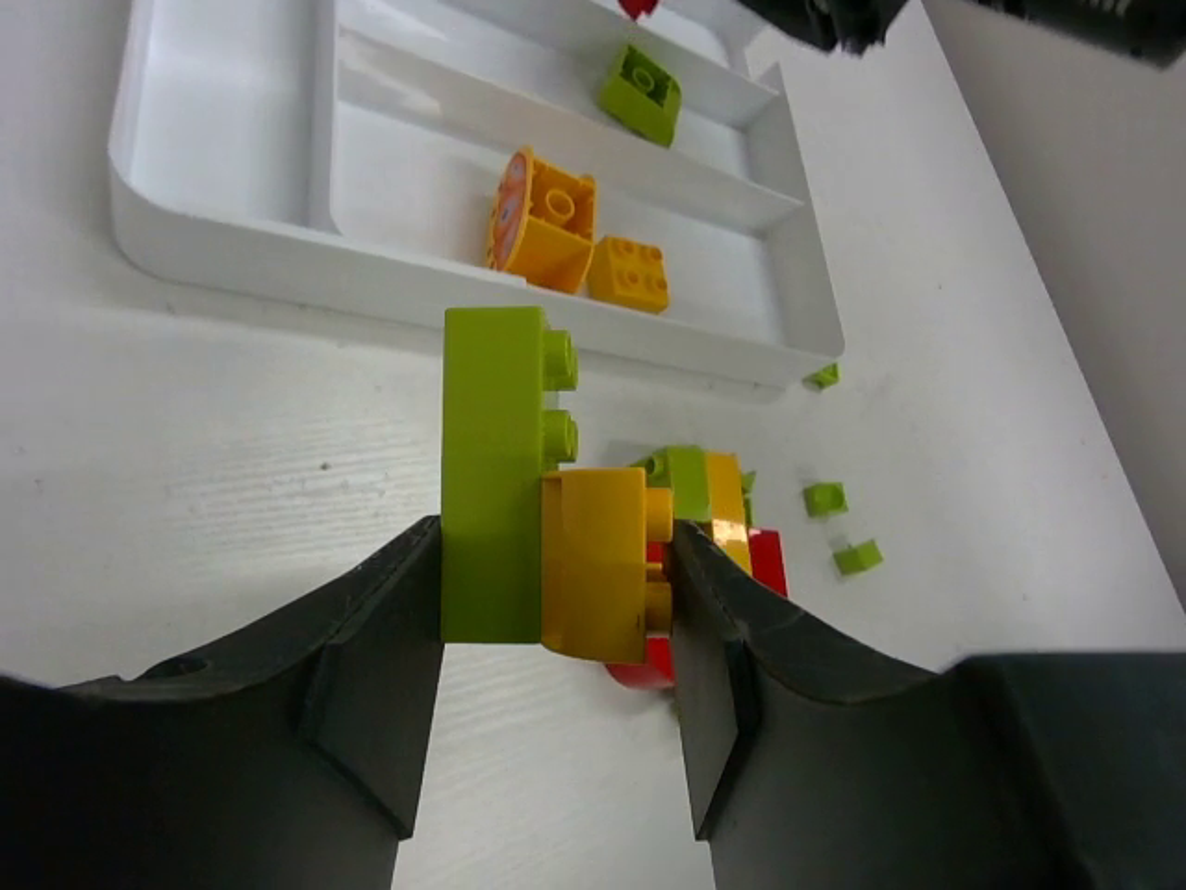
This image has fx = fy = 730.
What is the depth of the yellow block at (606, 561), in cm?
12.2
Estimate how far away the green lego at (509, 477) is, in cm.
13.6
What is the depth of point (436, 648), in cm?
12.9
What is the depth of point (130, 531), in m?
0.217
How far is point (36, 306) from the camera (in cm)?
22.3
